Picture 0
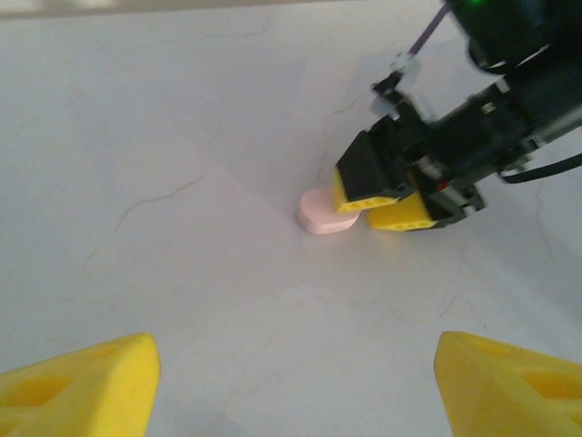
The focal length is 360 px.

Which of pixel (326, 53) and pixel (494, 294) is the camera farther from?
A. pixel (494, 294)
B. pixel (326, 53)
B. pixel (326, 53)
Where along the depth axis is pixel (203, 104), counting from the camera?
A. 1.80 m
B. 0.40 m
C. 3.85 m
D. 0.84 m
B. 0.40 m
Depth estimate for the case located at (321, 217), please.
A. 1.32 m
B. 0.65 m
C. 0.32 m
C. 0.32 m
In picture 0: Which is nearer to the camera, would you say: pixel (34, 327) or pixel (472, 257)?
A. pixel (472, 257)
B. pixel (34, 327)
B. pixel (34, 327)
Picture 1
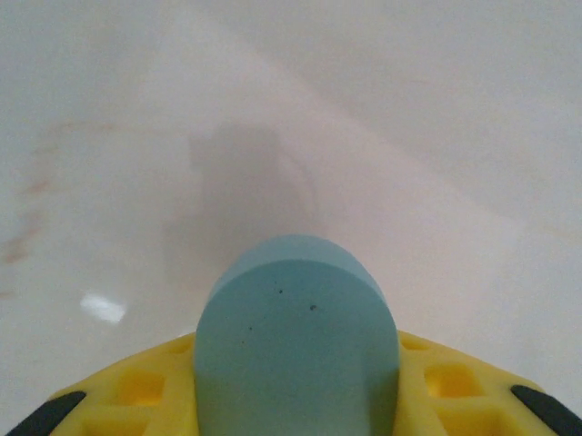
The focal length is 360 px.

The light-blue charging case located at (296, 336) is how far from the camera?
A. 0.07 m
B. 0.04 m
A. 0.07 m
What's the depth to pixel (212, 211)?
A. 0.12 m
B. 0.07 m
A. 0.12 m
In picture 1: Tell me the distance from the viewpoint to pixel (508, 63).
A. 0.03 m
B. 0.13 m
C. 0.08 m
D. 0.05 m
B. 0.13 m
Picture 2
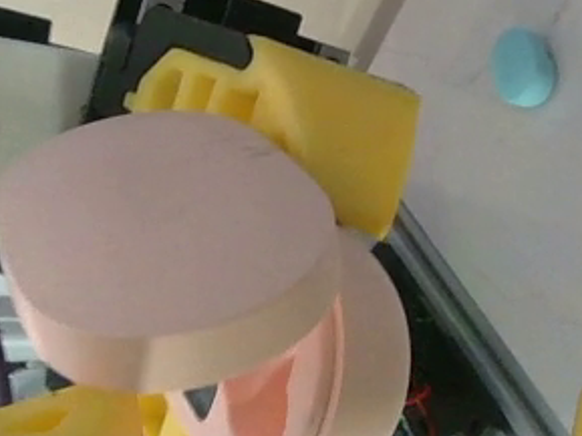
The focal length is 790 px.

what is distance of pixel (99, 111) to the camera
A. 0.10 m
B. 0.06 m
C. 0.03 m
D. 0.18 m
D. 0.18 m
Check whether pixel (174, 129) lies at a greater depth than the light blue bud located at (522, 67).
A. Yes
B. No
B. No
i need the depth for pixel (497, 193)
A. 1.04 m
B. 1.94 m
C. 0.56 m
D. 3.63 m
C. 0.56 m
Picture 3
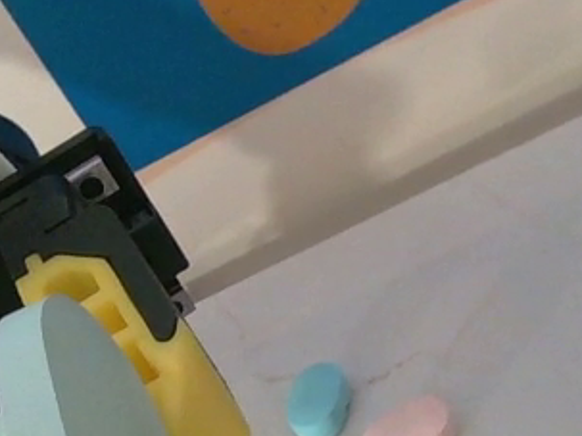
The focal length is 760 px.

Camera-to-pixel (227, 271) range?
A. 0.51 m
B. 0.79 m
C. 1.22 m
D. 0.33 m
B. 0.79 m
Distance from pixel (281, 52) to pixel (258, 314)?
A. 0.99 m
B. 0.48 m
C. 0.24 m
C. 0.24 m
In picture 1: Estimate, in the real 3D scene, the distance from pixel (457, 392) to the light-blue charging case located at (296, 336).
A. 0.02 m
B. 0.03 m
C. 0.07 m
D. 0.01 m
B. 0.03 m
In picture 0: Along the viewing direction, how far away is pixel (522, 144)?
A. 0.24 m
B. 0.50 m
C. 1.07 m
A. 0.24 m
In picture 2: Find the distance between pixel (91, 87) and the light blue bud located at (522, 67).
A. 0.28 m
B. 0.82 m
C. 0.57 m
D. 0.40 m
D. 0.40 m
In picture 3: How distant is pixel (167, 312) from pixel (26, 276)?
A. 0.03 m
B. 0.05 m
A. 0.03 m
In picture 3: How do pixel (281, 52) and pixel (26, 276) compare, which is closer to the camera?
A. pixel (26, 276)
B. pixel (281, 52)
A. pixel (26, 276)
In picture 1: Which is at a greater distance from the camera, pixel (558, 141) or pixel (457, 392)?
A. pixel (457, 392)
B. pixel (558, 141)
B. pixel (558, 141)
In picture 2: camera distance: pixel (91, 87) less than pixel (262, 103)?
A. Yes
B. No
B. No
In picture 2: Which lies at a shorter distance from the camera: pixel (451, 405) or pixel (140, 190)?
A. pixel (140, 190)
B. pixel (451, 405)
A. pixel (140, 190)
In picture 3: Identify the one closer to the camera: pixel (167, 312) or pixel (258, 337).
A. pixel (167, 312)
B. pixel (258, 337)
A. pixel (167, 312)
